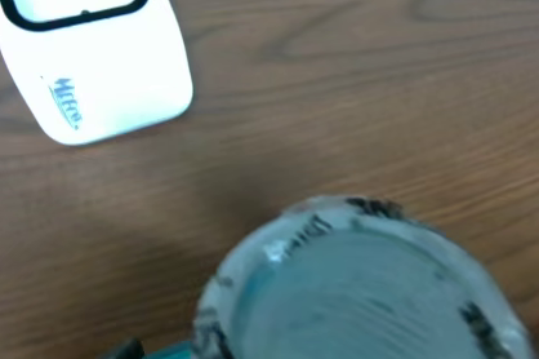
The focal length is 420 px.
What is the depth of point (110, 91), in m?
0.227
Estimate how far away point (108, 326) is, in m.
0.204
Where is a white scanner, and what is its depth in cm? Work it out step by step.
Position in the image: (90, 43)
Edge pixels: (12, 75), (178, 26)
Apparent span = sqrt((178 - 12)^2 + (75 - 26)^2) = 173 px
Physical span: about 8.6 cm
Depth = focal length * physical span / apparent span = 420 * 8.6 / 173 = 20.9 cm
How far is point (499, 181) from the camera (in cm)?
27.0
